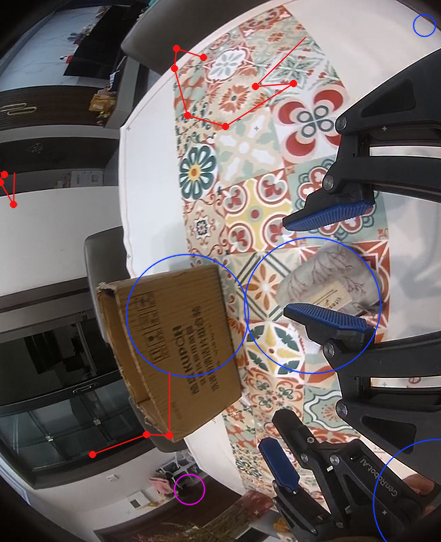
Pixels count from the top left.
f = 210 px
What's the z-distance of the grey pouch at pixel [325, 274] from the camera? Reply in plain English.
The depth is 17.5 cm.

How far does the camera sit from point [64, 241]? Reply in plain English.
The camera is 95.4 cm from point [64, 241].

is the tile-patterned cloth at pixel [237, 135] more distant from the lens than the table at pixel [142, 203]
No.

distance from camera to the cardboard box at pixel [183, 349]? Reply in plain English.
Looks like 23.9 cm.

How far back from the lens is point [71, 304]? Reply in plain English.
112.6 cm.

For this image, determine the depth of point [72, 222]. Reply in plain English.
99.2 cm from the camera.

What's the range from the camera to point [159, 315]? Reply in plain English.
Roughly 22.1 cm from the viewpoint.

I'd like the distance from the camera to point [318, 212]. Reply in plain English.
Looks like 8.6 cm.

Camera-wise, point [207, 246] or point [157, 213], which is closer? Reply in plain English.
Point [207, 246] is in front.

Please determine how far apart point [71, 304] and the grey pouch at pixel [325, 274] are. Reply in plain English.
I'd say 156.8 cm.

